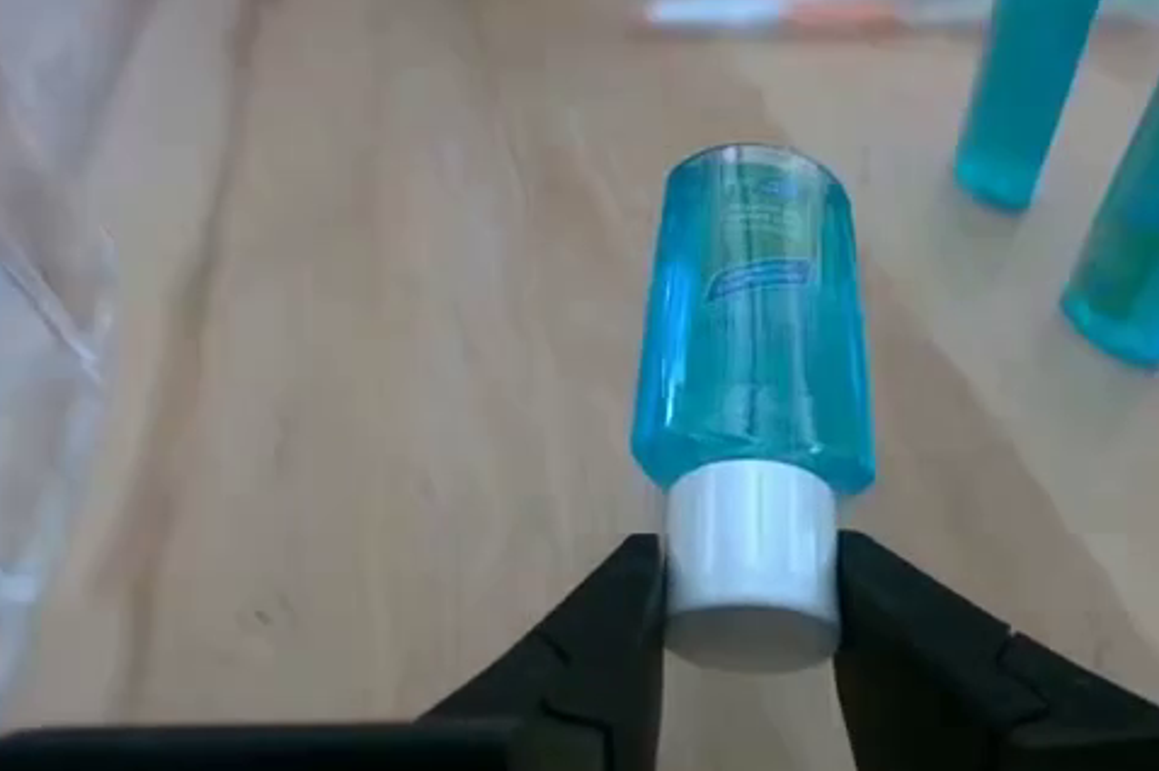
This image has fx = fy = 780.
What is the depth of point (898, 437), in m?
0.180
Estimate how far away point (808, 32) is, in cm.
32.5
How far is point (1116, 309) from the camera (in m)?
0.193
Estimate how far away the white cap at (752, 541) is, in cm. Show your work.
True span: about 2.6 cm
Edges: (752, 461), (752, 670)
Apparent span = 670 - 461 = 209 px
Depth = focal length * true span / apparent span = 780 * 2.6 / 209 = 9.7 cm
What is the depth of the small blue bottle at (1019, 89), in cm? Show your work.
True span: about 2.5 cm
Edges: (978, 75), (1063, 104)
Apparent span = sqrt((1063 - 978)^2 + (104 - 75)^2) = 90 px
Depth = focal length * true span / apparent span = 780 * 2.5 / 90 = 21.7 cm
